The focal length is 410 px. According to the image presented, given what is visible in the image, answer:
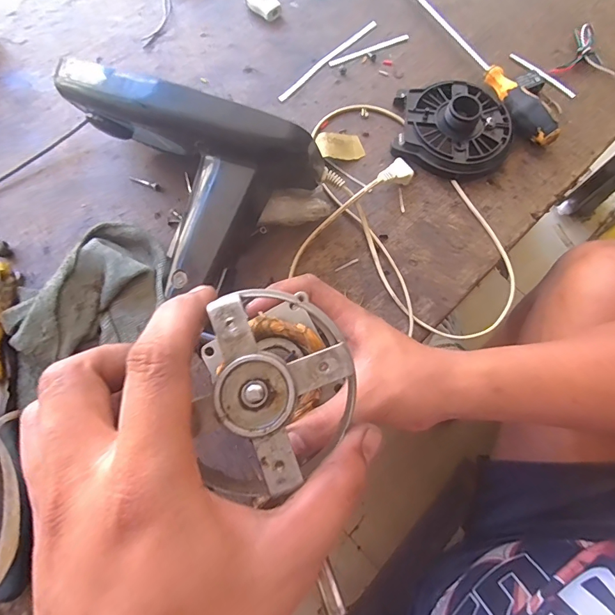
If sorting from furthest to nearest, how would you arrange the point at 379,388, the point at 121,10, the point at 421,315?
the point at 121,10 → the point at 421,315 → the point at 379,388

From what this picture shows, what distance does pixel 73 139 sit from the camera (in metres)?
0.45

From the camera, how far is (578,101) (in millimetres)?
432

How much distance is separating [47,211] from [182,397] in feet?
1.21

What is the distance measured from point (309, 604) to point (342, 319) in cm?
71.3

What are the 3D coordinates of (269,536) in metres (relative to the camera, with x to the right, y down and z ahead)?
(-0.012, 0.081, 0.155)

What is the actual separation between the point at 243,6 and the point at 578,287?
494 mm

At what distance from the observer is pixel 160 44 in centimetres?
47.2

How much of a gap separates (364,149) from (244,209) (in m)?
0.16

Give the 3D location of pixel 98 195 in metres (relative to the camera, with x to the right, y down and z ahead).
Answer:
(-0.210, -0.115, 0.428)

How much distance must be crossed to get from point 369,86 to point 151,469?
45.0cm

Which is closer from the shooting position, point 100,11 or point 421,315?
point 421,315

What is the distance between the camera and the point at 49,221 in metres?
0.42

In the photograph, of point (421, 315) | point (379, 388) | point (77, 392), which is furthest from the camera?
point (421, 315)

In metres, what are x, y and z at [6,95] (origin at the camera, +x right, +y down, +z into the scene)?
(-0.329, -0.235, 0.463)

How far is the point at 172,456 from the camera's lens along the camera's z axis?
5.76 inches

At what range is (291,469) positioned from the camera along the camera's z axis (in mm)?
172

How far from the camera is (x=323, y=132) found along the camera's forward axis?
0.42 m

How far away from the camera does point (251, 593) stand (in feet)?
0.48

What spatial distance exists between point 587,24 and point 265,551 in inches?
24.71

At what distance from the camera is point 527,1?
475 millimetres

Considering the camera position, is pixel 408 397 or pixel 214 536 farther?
pixel 408 397
